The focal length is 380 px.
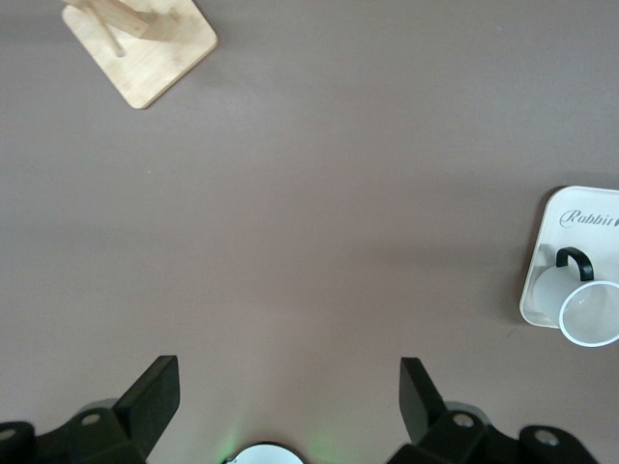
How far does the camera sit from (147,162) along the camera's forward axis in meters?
0.569

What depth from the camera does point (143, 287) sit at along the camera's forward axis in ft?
2.045

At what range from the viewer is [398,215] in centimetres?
56.5

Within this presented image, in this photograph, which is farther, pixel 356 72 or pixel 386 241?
pixel 386 241

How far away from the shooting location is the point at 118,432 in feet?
0.322

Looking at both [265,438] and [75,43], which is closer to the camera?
[75,43]

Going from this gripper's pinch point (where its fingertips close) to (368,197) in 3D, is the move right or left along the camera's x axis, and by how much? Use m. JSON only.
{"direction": "right", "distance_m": 0.094}

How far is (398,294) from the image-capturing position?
0.597m

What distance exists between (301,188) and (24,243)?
1.546 feet

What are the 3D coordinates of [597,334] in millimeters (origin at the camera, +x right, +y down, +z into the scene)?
(396, 138, 517)

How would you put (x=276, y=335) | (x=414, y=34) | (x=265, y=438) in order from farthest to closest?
(x=265, y=438)
(x=276, y=335)
(x=414, y=34)

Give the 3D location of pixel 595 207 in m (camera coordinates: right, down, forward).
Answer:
(0.412, -0.042, 0.541)

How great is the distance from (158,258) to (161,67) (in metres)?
0.290

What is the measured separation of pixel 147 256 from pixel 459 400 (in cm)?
57.9

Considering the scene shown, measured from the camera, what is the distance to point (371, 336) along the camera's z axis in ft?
2.030

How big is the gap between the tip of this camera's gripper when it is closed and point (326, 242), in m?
0.423

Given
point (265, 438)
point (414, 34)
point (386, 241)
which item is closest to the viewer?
point (414, 34)

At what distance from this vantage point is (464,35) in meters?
0.497

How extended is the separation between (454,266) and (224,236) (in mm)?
360

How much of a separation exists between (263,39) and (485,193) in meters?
0.385

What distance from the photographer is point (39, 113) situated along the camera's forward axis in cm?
56.0

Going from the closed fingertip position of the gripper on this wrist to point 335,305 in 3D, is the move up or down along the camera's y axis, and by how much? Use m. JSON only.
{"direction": "down", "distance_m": 0.051}

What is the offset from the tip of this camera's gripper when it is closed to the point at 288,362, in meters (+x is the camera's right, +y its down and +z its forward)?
(-0.031, 0.156, 0.478)

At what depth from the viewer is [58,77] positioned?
54.5cm

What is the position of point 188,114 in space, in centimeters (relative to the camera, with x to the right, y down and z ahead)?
(-18.2, -17.8, 54.7)

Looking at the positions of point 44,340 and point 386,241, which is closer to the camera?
point 386,241

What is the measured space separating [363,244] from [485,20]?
0.345 m
